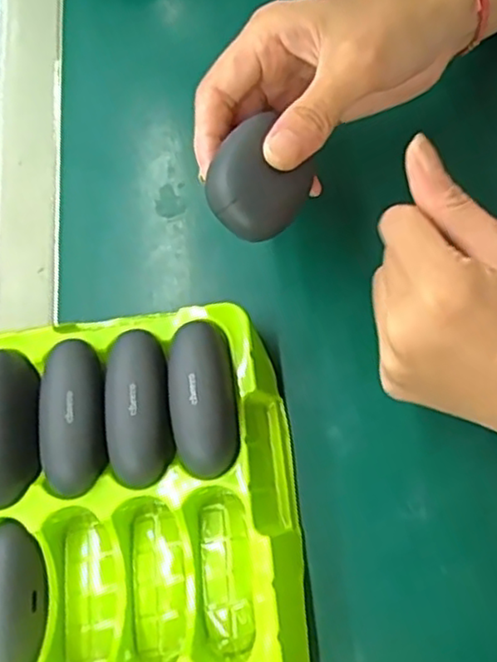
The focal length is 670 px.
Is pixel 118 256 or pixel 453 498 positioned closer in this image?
pixel 453 498

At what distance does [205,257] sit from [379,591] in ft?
0.612

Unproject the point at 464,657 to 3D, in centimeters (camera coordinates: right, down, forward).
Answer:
(9.6, 14.4, 29.6)

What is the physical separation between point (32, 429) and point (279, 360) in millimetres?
118

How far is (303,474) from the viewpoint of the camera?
0.320 meters

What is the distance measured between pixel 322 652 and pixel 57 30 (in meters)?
0.387

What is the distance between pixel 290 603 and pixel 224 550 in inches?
1.62

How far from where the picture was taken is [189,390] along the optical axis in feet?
0.957

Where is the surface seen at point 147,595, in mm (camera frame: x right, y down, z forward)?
(-43, 117, 316)

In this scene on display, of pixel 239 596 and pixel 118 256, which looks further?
pixel 118 256

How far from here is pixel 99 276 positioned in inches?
14.45

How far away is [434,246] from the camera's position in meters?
0.251

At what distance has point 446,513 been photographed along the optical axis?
308 millimetres

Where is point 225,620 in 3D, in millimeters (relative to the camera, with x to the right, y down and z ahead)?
(-8, 125, 304)

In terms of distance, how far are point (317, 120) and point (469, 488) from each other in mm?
184

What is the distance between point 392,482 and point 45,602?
16.1 centimetres

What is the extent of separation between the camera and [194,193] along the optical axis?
0.376m

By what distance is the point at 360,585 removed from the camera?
0.994ft

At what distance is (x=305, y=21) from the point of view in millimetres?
280

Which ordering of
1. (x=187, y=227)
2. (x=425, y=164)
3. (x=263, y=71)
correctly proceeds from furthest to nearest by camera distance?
(x=187, y=227)
(x=263, y=71)
(x=425, y=164)

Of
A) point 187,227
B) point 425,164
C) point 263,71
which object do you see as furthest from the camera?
point 187,227

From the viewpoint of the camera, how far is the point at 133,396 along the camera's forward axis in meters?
0.294

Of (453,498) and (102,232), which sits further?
(102,232)
